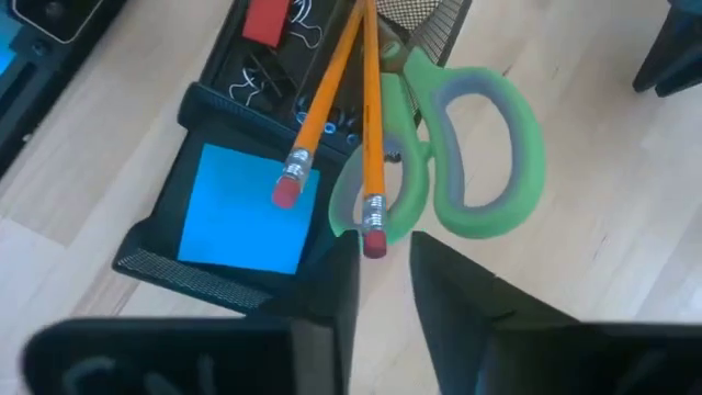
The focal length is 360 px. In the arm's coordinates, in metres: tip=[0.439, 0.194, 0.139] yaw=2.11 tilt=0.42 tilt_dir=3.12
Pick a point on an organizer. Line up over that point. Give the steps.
Organizer: pixel (255, 130)
Where the gripper would land: (318, 224)
Offset right in the picture ≈ -0.041 m
Offset up in the picture ≈ 0.060 m
Picture right, in the arm's axes = (cos(yaw), sin(yaw)) = (cos(2.11), sin(2.11)) = (-0.513, 0.858)
Picture up, in the arm's axes = (-sin(yaw), cos(yaw)) = (-0.858, -0.513)
Move = offset right × picture right + offset up × picture up = -0.041 × (-0.513, 0.858) + 0.060 × (-0.858, -0.513) = (-0.030, -0.066) m
Goal = tip + move = (0.439, 0.194) + (-0.030, -0.066) = (0.409, 0.128) m
Distance to move = √((-0.030)² + (-0.066)²) = 0.072 m
Already lined up (within 0.02 m)? 0.072 ≥ 0.02, so no
